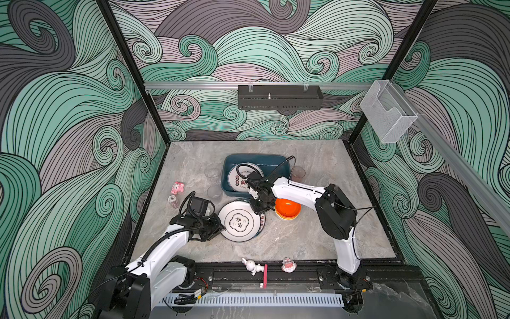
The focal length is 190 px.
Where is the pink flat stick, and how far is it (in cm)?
(265, 266), 73.9 cm
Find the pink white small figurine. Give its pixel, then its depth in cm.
(288, 265), 74.9 cm
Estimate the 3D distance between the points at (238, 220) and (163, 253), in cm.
42.8
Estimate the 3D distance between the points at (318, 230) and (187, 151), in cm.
85.0
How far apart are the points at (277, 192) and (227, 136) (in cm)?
69.9
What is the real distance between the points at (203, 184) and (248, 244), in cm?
39.0
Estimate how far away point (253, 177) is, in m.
0.77
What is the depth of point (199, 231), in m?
0.69
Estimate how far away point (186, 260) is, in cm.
66.4
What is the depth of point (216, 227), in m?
0.75
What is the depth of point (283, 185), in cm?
64.0
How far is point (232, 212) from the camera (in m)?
0.91
